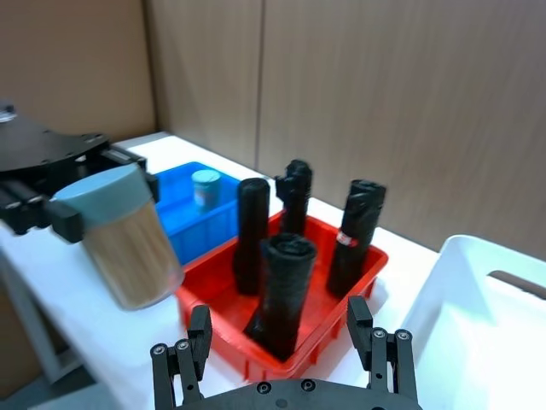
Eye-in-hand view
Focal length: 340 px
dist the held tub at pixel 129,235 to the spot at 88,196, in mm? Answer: 30 mm
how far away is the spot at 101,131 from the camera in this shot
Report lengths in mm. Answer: 876 mm
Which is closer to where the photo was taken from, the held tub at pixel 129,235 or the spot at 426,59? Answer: the held tub at pixel 129,235
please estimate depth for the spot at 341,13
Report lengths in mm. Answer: 545 mm
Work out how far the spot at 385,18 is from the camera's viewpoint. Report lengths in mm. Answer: 505 mm
